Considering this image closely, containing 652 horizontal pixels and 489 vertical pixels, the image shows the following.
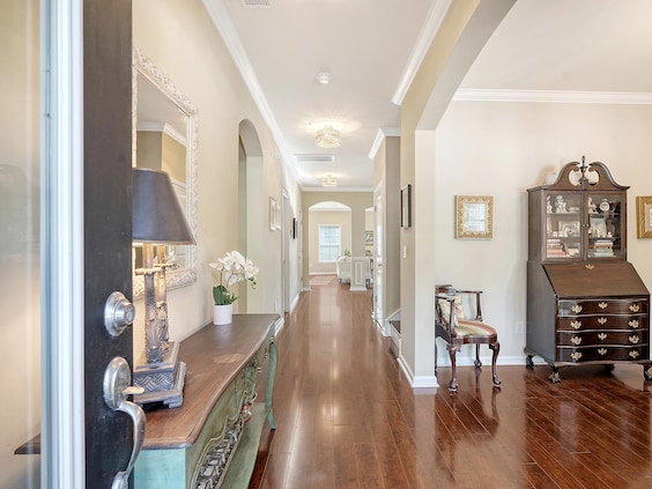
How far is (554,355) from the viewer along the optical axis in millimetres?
3176

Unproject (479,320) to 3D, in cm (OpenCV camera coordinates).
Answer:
(159, 79, 351)

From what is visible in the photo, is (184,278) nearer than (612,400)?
Yes

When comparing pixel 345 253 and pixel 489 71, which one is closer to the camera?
pixel 489 71

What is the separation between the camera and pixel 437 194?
12.2 feet

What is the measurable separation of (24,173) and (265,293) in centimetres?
367

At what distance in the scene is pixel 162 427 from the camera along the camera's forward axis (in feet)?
3.22

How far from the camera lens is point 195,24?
204cm

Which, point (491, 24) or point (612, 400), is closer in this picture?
point (491, 24)

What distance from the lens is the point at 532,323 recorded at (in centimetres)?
352

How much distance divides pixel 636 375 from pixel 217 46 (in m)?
4.79

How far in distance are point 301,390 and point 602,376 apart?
2.99m

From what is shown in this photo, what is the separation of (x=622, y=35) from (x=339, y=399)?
3.67 meters

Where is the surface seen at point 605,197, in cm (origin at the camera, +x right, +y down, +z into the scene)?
(287, -49, 342)

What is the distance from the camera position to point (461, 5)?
200 centimetres

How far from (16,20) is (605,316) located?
4207 millimetres

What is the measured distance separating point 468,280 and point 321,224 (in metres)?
10.9

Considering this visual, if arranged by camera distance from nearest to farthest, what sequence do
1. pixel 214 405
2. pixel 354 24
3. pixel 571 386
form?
pixel 214 405
pixel 354 24
pixel 571 386

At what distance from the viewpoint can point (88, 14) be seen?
1.91 ft

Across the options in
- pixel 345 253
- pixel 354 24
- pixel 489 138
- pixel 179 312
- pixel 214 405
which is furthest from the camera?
pixel 345 253

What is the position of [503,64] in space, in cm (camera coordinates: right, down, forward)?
(161, -163, 306)

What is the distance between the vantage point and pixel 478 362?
141 inches

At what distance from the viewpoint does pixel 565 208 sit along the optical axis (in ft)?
11.3
